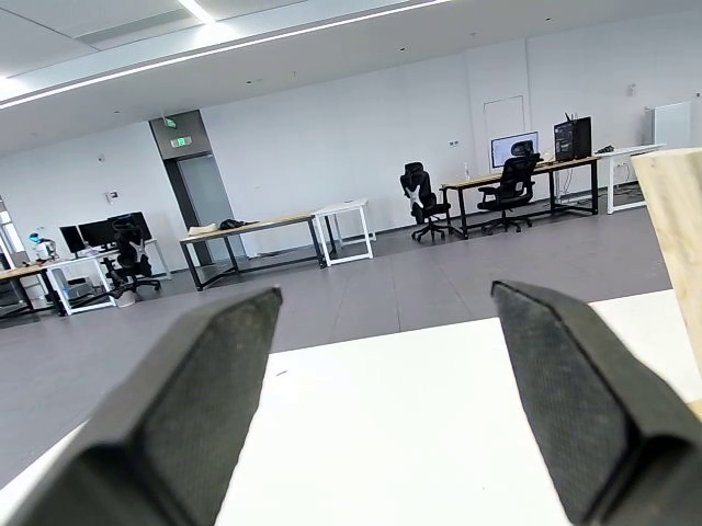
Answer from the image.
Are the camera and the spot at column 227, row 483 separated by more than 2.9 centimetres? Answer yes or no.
Yes.
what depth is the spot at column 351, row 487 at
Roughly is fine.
It's 30 centimetres away.
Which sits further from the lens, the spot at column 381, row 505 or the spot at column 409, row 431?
I'd go with the spot at column 409, row 431.
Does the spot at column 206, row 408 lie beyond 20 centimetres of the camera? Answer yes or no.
No.
